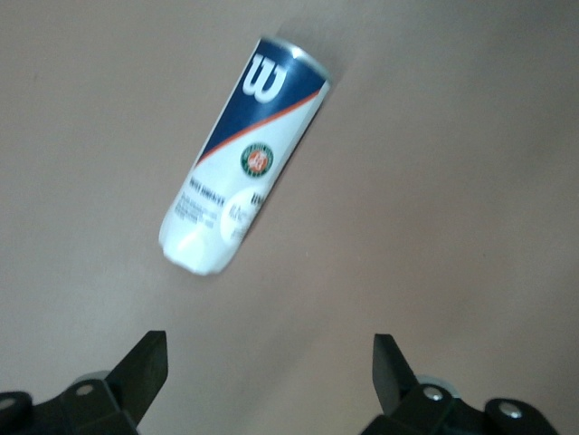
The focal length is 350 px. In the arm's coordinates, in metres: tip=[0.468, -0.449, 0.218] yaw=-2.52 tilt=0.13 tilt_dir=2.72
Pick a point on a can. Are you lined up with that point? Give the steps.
Can: pixel (282, 86)
Where the gripper would land: (269, 237)
Offset right in the picture ≈ 0.014 m
Offset up in the picture ≈ 0.145 m
Picture right, in the arm's axes = (cos(yaw), sin(yaw)) = (cos(-2.52), sin(-2.52)) = (-0.813, -0.582)
Picture up, in the arm's axes = (-sin(yaw), cos(yaw)) = (0.582, -0.813)
Move = offset right × picture right + offset up × picture up = 0.014 × (-0.813, -0.582) + 0.145 × (0.582, -0.813) = (0.073, -0.126) m
Target = tip + move = (0.468, -0.449) + (0.073, -0.126) = (0.541, -0.575) m
Distance to move = √(0.073² + (-0.126)²) = 0.146 m
Lined up (within 0.02 m)? 0.146 ≥ 0.02, so no
